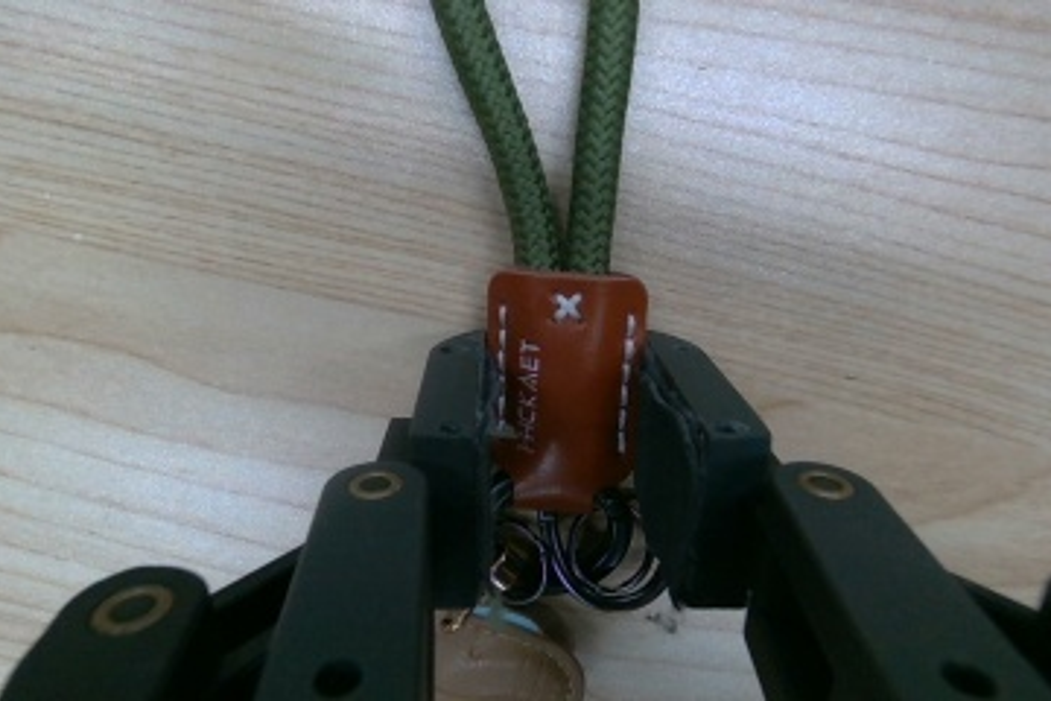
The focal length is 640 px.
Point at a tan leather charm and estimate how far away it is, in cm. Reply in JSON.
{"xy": [564, 337], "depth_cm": 8.2}
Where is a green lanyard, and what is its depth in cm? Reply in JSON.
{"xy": [547, 252], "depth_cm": 8.4}
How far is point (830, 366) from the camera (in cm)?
10.8
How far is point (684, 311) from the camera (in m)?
0.106
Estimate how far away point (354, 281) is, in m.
0.106
